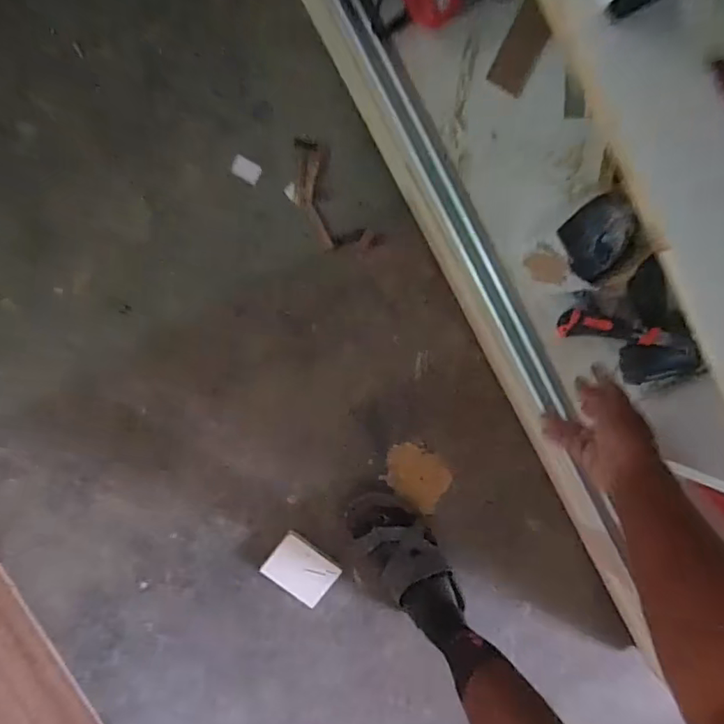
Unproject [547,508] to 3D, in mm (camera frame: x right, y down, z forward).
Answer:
(325, 257, 951)

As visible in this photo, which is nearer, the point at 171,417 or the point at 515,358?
the point at 515,358

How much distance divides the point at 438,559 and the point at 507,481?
186 millimetres

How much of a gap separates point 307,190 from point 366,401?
0.35 metres

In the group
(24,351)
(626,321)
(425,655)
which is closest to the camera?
(626,321)

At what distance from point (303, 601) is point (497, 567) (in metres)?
0.35

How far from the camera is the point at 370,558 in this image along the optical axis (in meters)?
0.90

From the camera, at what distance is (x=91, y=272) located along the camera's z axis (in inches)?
34.16

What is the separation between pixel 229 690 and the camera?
936 millimetres

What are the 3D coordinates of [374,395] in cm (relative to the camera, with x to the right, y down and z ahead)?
(2.0, 5.4, 88.7)

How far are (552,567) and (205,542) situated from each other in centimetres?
60.1

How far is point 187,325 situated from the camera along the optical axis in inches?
34.98

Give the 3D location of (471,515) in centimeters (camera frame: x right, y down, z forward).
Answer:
(19.8, 27.6, 98.0)

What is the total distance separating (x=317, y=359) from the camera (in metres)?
0.89

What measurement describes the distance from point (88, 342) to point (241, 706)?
67.3 centimetres

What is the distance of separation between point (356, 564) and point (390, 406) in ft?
0.87

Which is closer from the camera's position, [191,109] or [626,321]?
[626,321]

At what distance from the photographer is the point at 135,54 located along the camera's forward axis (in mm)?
877

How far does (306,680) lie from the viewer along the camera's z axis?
94.2cm

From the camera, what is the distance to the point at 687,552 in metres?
0.41

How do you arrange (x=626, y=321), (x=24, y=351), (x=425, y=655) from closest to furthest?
1. (x=626, y=321)
2. (x=24, y=351)
3. (x=425, y=655)

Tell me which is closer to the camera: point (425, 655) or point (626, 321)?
point (626, 321)

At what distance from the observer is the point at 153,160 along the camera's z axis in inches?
34.61
